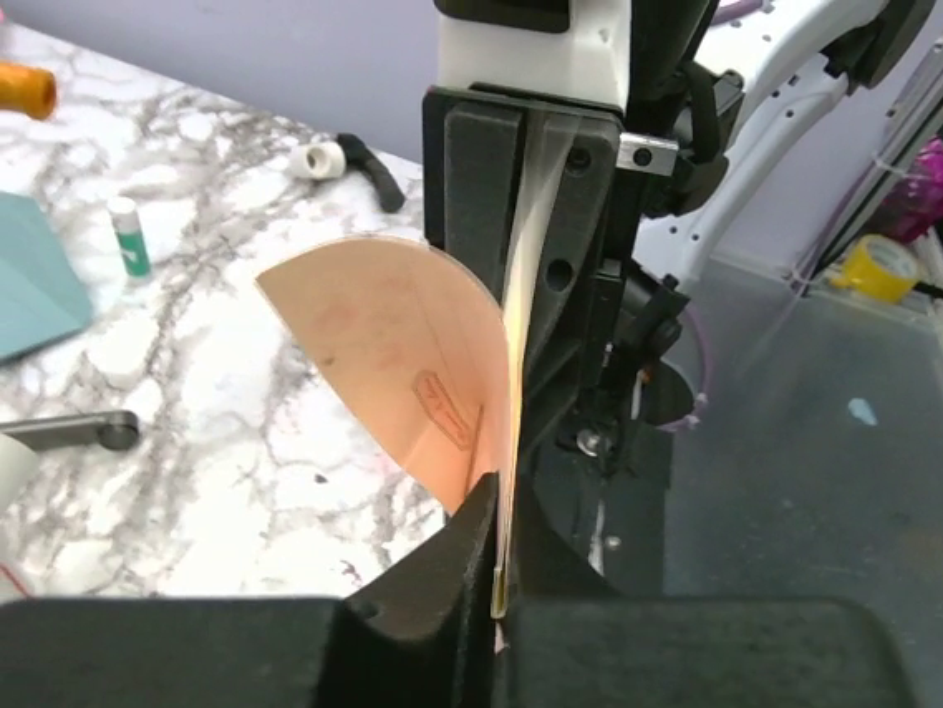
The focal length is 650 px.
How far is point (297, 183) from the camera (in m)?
0.711
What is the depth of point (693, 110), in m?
0.313
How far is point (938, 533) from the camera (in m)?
0.656
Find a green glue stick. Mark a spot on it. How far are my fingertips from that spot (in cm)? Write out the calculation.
Where the fingertips would meet: at (506, 488), depth: about 14.9 cm
Green glue stick: at (123, 208), depth: about 51.3 cm
Ahead = object depth - fingertip depth = 51.3 - 14.9 = 36.4 cm
Right of the fingertips: about -32.3 cm
Down from the fingertips: about -17.7 cm
Straight-line distance = sqrt(ahead^2 + right^2 + down^2) = sqrt(36.4^2 + (-32.3)^2 + (-17.7)^2) = 51.8 cm
